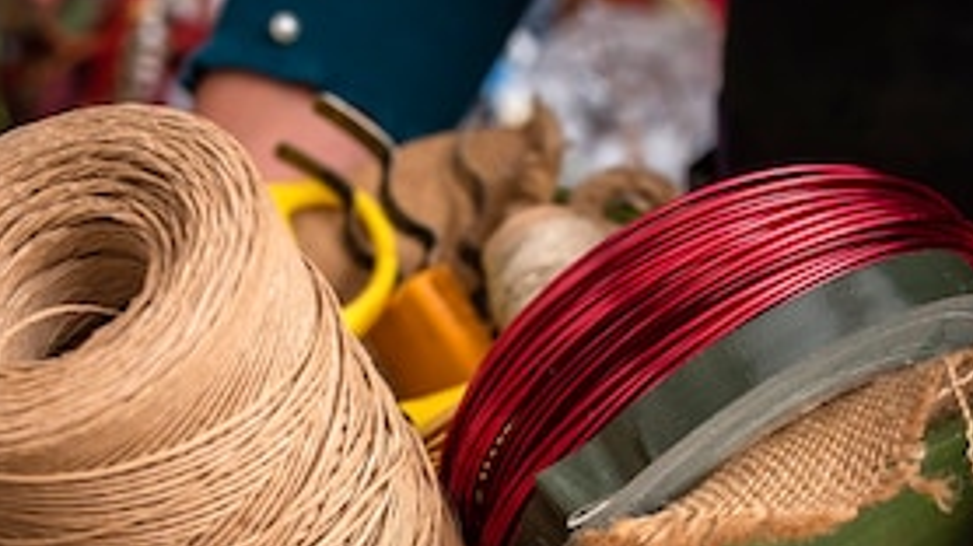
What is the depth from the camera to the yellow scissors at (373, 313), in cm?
75.5
